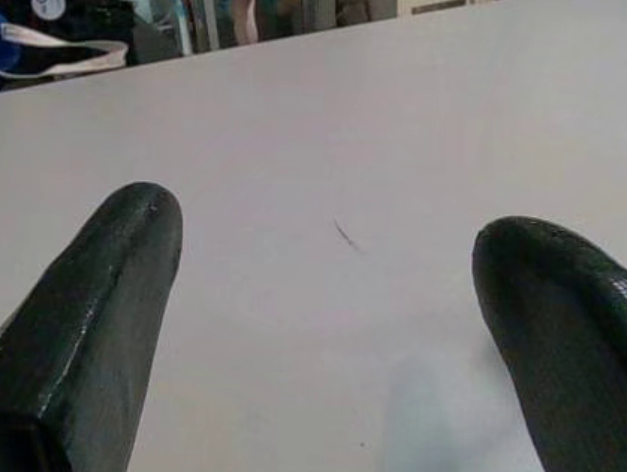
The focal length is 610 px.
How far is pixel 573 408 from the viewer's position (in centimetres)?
7.9

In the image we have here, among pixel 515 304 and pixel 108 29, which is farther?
pixel 108 29

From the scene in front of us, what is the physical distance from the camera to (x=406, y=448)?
0.21 meters

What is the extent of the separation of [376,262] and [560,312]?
224 mm

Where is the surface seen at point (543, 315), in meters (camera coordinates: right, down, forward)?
(0.031, 0.011, 0.085)

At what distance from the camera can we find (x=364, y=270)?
11.81 inches

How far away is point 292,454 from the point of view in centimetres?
20.9

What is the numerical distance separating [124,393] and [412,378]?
0.17 meters

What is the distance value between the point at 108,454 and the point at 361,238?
25.7cm

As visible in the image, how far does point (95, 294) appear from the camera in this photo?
2.77 inches

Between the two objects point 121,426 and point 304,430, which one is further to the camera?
point 304,430

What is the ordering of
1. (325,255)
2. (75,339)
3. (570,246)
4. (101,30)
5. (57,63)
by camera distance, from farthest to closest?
1. (101,30)
2. (57,63)
3. (325,255)
4. (570,246)
5. (75,339)

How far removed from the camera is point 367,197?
36.2 centimetres

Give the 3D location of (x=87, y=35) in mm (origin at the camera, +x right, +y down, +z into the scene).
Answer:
(-351, -311, 907)

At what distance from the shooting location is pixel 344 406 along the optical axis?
22.6cm

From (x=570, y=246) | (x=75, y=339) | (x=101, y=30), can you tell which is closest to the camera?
(x=75, y=339)

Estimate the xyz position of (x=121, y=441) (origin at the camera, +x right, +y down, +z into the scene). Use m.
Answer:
(-0.024, 0.026, 0.078)

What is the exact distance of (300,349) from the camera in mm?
253

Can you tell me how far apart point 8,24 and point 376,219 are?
668mm

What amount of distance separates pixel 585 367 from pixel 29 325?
0.212 ft

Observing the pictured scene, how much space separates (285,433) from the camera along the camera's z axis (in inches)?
8.56

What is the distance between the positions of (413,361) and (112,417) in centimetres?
18.4

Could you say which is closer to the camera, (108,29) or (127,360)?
(127,360)
